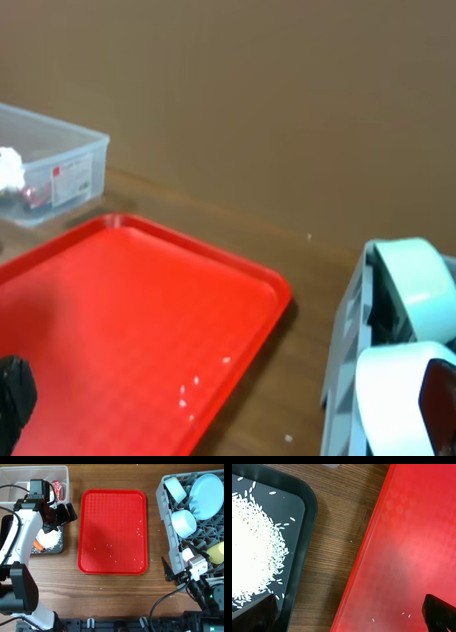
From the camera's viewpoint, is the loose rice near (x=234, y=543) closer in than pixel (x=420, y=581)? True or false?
True.

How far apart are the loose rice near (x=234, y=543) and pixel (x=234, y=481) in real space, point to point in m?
0.06

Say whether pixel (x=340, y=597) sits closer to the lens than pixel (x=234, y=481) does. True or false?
False.

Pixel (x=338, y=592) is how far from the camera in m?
0.22

